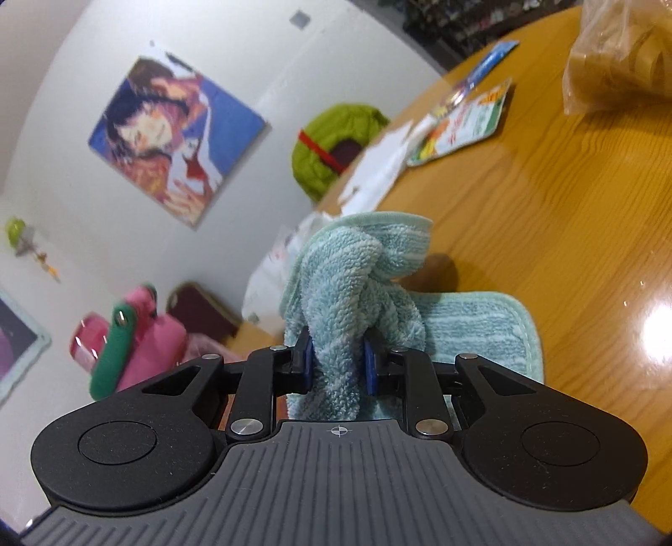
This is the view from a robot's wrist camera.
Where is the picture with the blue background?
It is on the white wall.

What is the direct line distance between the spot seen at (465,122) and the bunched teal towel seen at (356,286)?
30.5cm

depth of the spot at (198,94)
132.3cm

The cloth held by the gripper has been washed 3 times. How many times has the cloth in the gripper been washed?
3 times

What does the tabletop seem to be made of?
Varnished wood

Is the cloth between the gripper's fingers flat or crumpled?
Crumpled

